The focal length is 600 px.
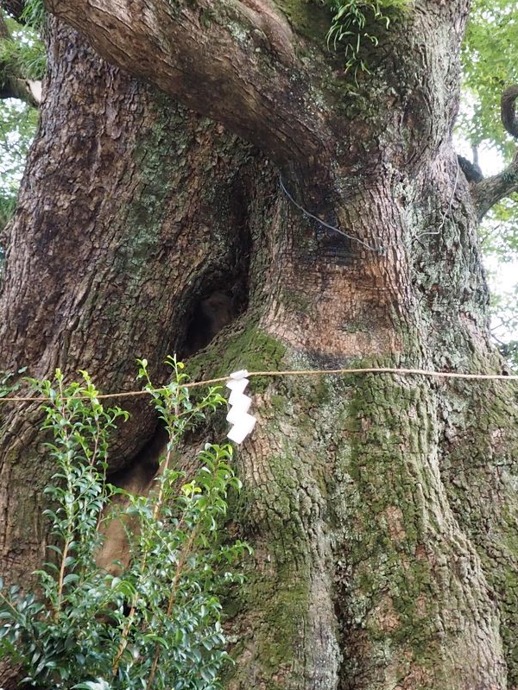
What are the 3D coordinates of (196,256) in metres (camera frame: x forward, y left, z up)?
(2.60, 0.27, 0.38)

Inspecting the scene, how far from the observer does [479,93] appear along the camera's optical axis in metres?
5.94

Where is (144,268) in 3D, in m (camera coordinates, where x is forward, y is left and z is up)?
(2.53, 0.48, 0.32)

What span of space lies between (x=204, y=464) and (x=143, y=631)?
29.1 inches

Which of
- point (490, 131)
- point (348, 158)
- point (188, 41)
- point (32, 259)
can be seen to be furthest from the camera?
point (490, 131)

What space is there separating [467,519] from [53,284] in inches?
76.6

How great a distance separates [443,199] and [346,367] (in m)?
1.16

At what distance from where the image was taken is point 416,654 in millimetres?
1870

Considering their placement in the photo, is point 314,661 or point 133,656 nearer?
point 133,656

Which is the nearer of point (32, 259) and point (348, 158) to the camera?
point (348, 158)

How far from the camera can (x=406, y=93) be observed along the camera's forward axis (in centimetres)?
216

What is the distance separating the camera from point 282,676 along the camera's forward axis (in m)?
1.78

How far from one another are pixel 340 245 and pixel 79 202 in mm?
1137

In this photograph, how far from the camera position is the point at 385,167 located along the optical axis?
7.53 ft

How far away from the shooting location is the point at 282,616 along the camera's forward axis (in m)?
1.84

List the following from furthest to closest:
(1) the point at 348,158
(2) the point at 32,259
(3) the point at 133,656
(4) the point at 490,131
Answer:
1. (4) the point at 490,131
2. (2) the point at 32,259
3. (1) the point at 348,158
4. (3) the point at 133,656

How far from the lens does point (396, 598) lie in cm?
195

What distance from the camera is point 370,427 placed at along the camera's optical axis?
2.20 m

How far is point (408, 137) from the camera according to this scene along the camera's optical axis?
2.28 meters

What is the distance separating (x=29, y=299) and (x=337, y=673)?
1.90 metres

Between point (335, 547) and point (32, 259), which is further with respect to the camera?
point (32, 259)

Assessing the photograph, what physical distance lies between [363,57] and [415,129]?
34cm

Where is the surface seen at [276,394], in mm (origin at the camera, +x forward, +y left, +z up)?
(2213, -65, -180)
